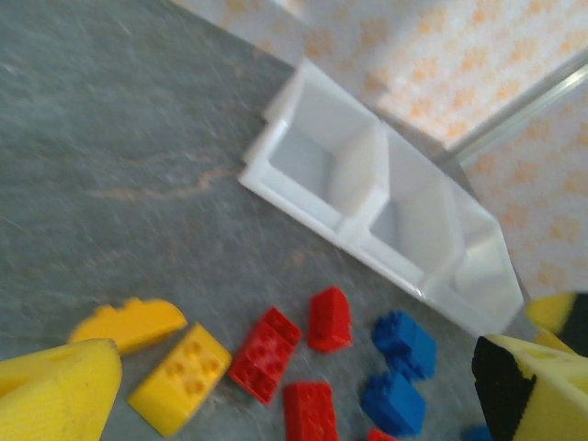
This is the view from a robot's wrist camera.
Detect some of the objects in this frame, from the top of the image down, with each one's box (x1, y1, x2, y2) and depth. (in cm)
- white plastic compartment tray: [240, 61, 523, 335], 46.8 cm
- red toy block: [308, 287, 353, 354], 29.3 cm
- yellow toy block: [526, 293, 577, 334], 26.4 cm
- yellow toy block: [68, 298, 187, 355], 20.2 cm
- red toy block: [228, 307, 301, 405], 25.0 cm
- blue toy block: [372, 311, 436, 381], 33.5 cm
- yellow toy block: [128, 324, 232, 436], 20.5 cm
- blue toy block: [360, 372, 426, 436], 28.4 cm
- red toy block: [283, 382, 338, 441], 24.9 cm

